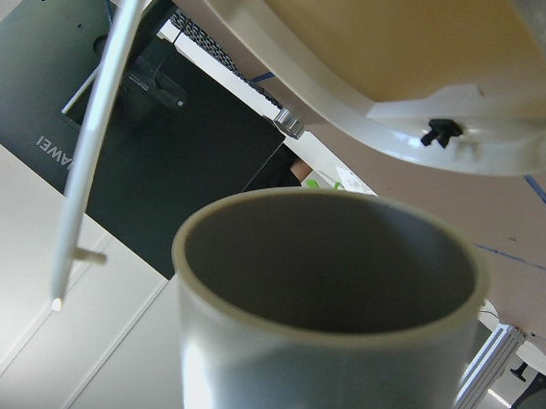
Is the point at (519, 300) further back in the scene than the point at (467, 30)? True or false?
=> true
Is the point at (450, 235) further back in the scene than the point at (86, 12)? True or false?
=> false
Is the point at (142, 117) further back in the scene than the point at (428, 63)? True or false?
=> true
